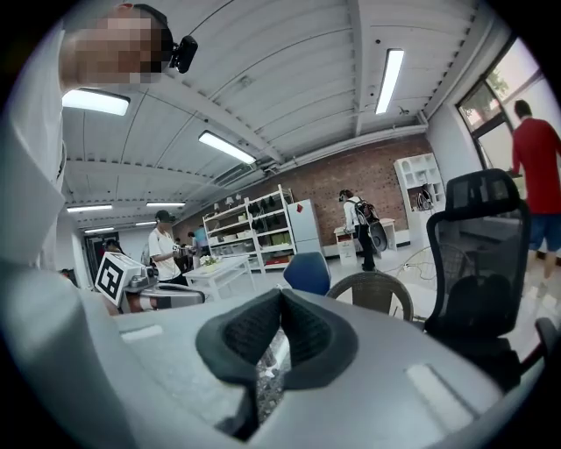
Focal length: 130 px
Input: The spot at pixel 280,174 and the spot at pixel 322,211: distance?
a: 87 centimeters
b: 154 centimeters
Output: b
Input: Of the spot at pixel 218,245 and the spot at pixel 322,211, which one is farther from the camera?
a: the spot at pixel 218,245
b: the spot at pixel 322,211
Output: a
Input: Tell me how far into the scene the spot at pixel 346,133 sits, measured from the camera.
a: 172 centimeters
b: 665 centimeters
c: 424 centimeters
d: 270 centimeters
Output: d
Input: How far away does the spot at pixel 188,166 sit from the point where this was shot?
a: 1202 centimeters
b: 549 centimeters
c: 251 centimeters
Output: c
Input: Work out how far the spot at pixel 356,185 is from the camera's viewpoint.
a: 594 centimeters
b: 284 centimeters
Output: b
Input: between the spot at pixel 354,250 and the spot at pixel 280,174 which is further from camera
a: the spot at pixel 354,250
b: the spot at pixel 280,174
Output: b
Input: The spot at pixel 218,245 is how far from the spot at pixel 356,185?
a: 62 centimeters
b: 225 centimeters
c: 118 centimeters
d: 429 centimeters
Output: d
